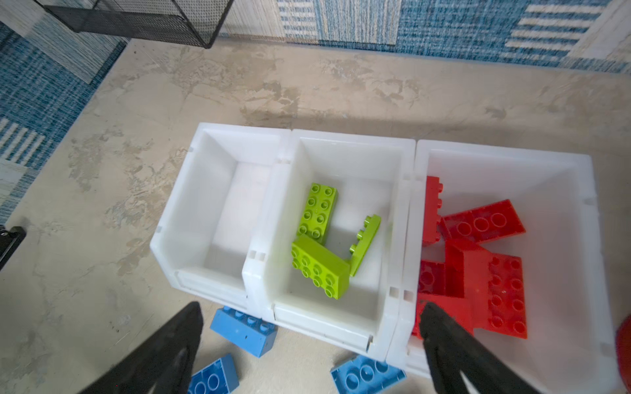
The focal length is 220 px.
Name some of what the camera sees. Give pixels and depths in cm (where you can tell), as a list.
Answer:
- blue lego (213, 378): 23.1 cm
- thin green lego (365, 244): 22.7 cm
- red cup (624, 348)

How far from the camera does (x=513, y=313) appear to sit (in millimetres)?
191

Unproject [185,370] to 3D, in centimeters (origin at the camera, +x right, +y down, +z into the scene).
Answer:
(-4.8, 6.2, 8.4)

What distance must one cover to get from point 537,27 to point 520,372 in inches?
13.83

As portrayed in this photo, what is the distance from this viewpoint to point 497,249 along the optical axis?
219 mm

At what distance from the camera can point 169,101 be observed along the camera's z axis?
16.30 inches

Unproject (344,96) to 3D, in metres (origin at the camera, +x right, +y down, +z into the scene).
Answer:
(0.048, -0.135, 0.327)

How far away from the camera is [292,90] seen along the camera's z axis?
1.161ft

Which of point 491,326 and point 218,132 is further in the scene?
point 218,132

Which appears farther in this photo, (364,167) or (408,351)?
(364,167)

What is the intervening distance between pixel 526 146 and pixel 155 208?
49.6cm

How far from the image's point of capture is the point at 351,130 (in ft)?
1.003

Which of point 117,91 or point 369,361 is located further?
point 117,91

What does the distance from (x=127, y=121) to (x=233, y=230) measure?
12.97 inches

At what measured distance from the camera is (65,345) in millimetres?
304

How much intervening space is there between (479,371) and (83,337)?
0.451m

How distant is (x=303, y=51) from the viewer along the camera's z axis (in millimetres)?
376

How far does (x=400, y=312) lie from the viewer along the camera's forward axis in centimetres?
16.0
